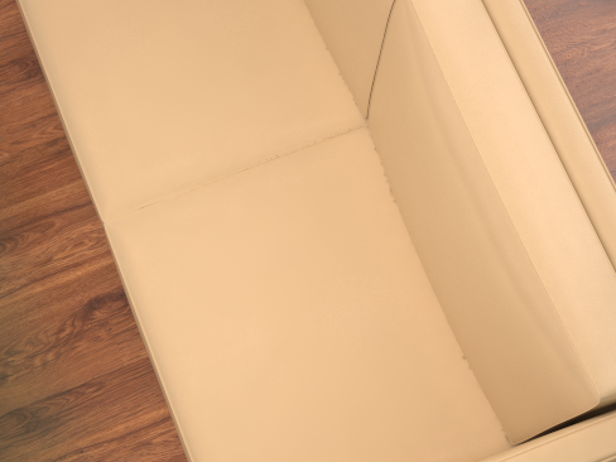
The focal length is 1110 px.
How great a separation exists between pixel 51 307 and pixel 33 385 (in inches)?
7.7

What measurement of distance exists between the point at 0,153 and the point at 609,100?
1518mm

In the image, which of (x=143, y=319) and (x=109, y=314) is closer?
(x=143, y=319)

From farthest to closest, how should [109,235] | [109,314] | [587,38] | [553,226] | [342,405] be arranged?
1. [587,38]
2. [109,314]
3. [109,235]
4. [342,405]
5. [553,226]

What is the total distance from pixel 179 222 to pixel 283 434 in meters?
0.50

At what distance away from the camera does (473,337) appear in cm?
204

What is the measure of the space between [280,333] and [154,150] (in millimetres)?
484

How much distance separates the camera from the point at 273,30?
247 cm

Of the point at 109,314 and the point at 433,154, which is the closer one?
the point at 433,154

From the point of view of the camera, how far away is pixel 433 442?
2.11 m

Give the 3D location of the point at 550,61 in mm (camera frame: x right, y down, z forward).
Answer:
(418, -288, 1964)

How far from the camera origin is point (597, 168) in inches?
73.8

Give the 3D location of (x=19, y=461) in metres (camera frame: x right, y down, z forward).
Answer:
(-0.67, 0.53, 2.57)

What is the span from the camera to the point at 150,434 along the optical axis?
8.43ft

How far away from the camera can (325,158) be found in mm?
2360

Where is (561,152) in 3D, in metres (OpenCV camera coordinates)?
(0.42, -0.13, 1.89)

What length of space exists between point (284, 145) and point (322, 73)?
0.18m

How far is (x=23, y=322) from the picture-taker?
270 centimetres

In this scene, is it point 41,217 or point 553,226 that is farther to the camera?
point 41,217

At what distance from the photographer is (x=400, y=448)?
2.11 meters

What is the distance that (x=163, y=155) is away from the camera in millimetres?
2370

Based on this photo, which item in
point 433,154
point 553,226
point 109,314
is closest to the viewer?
point 553,226

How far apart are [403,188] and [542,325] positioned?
1.65 feet
